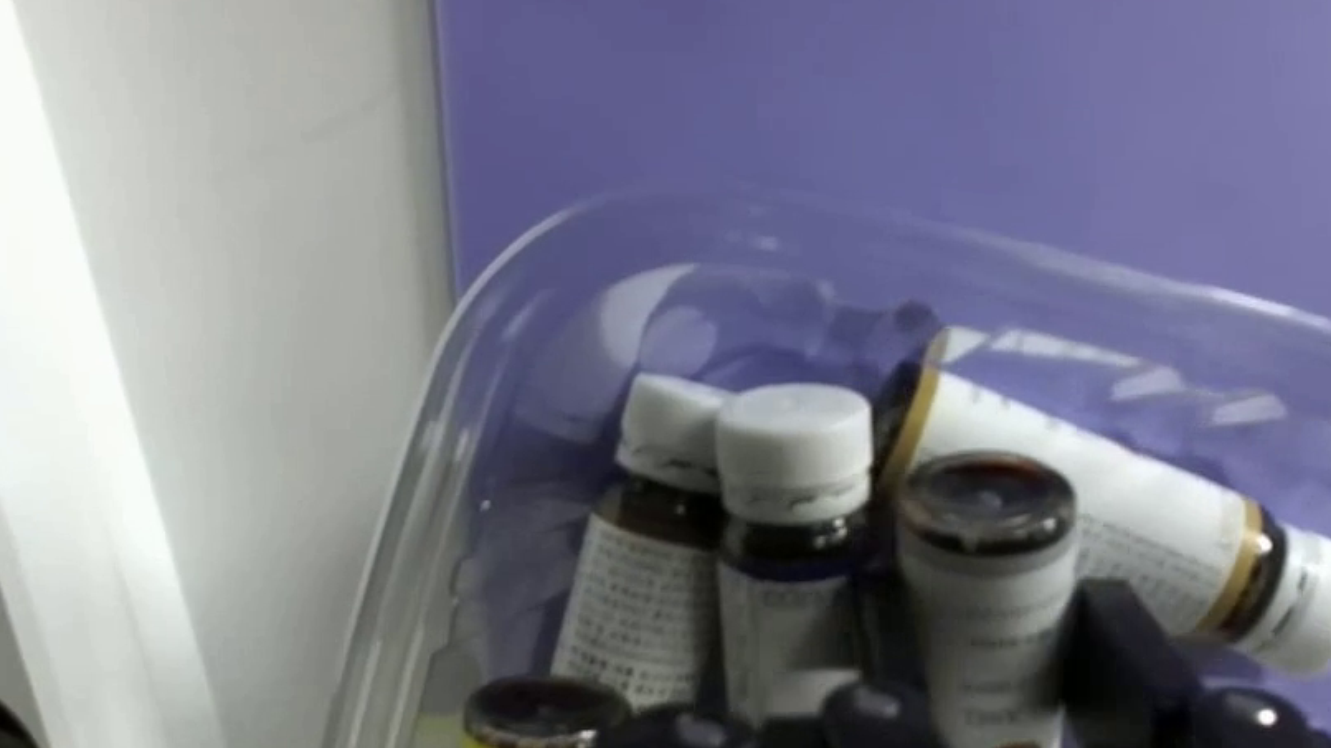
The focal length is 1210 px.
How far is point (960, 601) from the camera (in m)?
0.16
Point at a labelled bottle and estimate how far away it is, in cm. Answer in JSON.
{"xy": [791, 433], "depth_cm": 16.3}
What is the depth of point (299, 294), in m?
0.20
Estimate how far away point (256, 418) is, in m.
0.20
